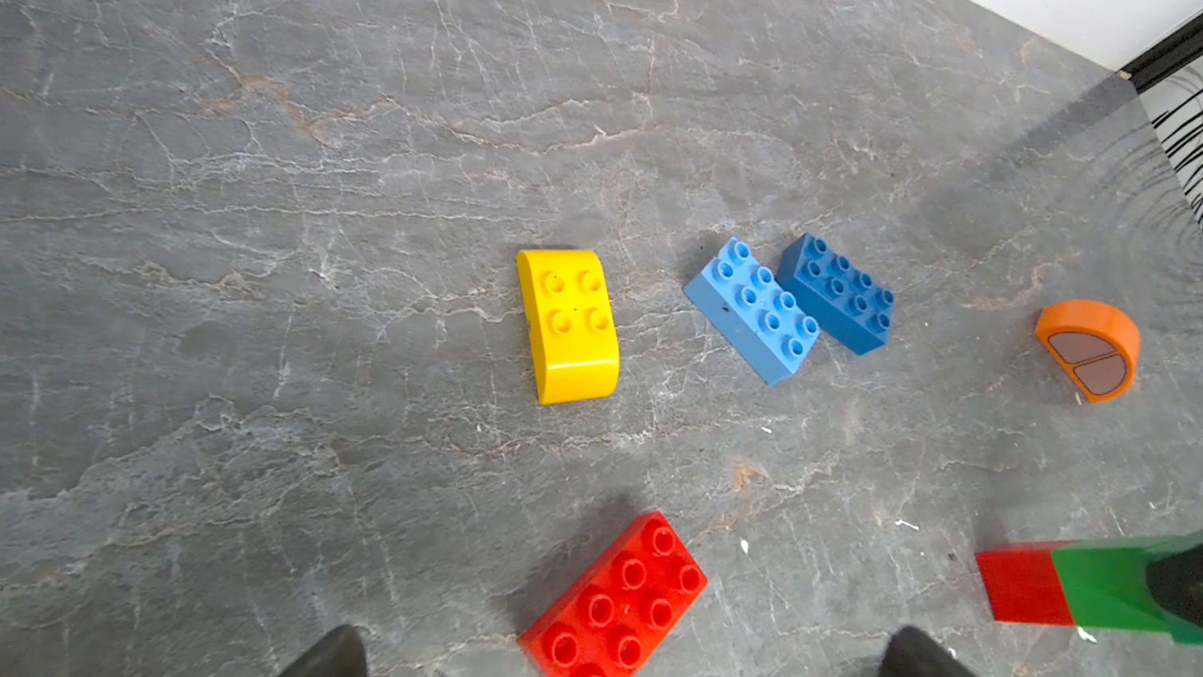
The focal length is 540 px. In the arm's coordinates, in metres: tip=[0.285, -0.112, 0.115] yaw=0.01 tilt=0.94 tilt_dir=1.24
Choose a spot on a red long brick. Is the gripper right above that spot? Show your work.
Red long brick: pixel (613, 620)
Where the gripper would land: (498, 613)
Offset right in the image: about 0.035 m
Offset up in the image: about -0.001 m
Image right, in the arm's axes = (cos(yaw), sin(yaw)) = (cos(0.01), sin(0.01)) = (1.000, 0.010)
Image up, in the arm's axes = (-sin(yaw), cos(yaw)) = (-0.010, 1.000)
Move = offset right * image right + offset up * image up = 0.035 * (1.000, 0.010) + (-0.001) * (-0.010, 1.000) = (0.035, -0.001) m
Goal = tip + move = (0.285, -0.112) + (0.035, -0.001) = (0.320, -0.113) m
Distance to move = sqrt(0.035^2 + (-0.001)^2) = 0.035 m
Lined up (within 0.02 m)? 0.035 >= 0.02, so no
